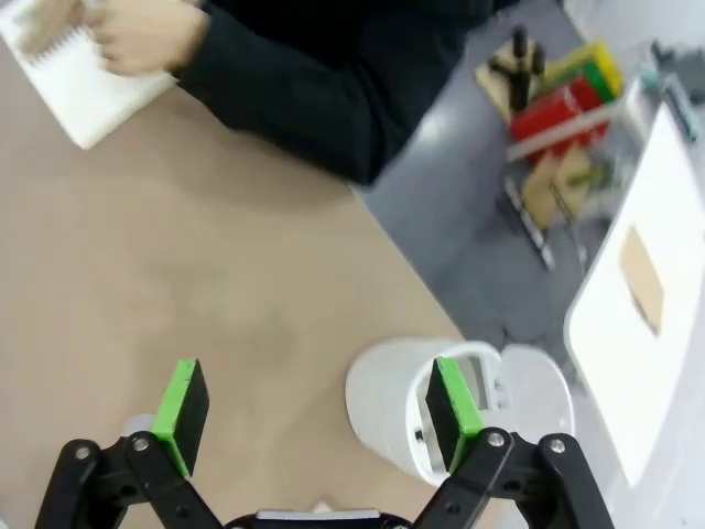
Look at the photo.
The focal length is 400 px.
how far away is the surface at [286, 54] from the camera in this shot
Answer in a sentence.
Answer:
The range from the camera to the surface at [286, 54] is 32.7 centimetres.
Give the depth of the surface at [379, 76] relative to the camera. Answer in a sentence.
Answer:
The camera is separated from the surface at [379, 76] by 38.1 centimetres.
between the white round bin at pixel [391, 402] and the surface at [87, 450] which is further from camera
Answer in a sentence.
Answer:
Between the white round bin at pixel [391, 402] and the surface at [87, 450], the greater distance from the camera belongs to the white round bin at pixel [391, 402].
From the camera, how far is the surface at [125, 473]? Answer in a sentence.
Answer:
The picture puts the surface at [125, 473] at a depth of 8.3 centimetres.
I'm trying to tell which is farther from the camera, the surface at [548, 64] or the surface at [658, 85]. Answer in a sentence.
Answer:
Depth comparison of the surface at [548, 64] and the surface at [658, 85]: the farther is the surface at [548, 64].
